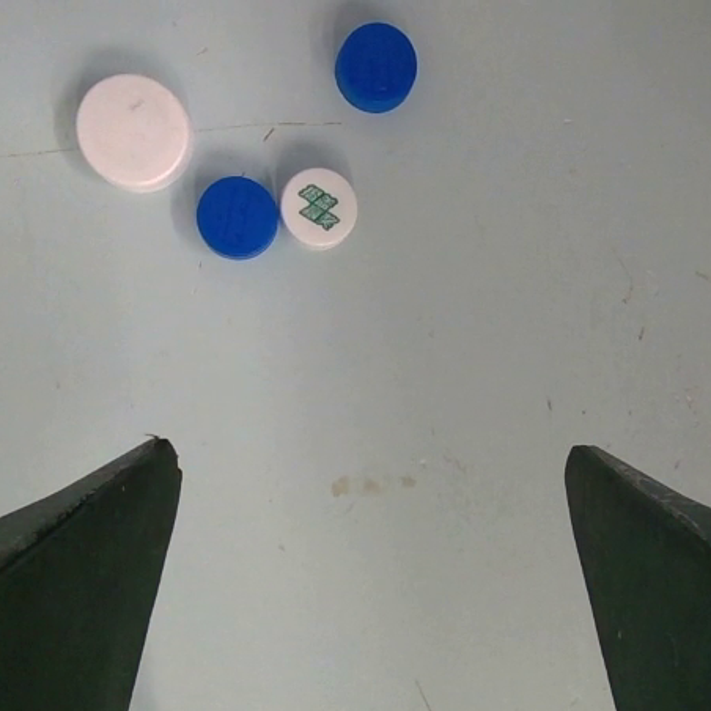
Q: Which way do you tap the white cap at pixel 134,126, left or right in this view, to close the gap between it and the blue cap at pixel 375,62?
A: right
Q: If I drag the white cap at pixel 134,126 straight toward the blue cap at pixel 375,62, which way does it move in the image, right or left?
A: right
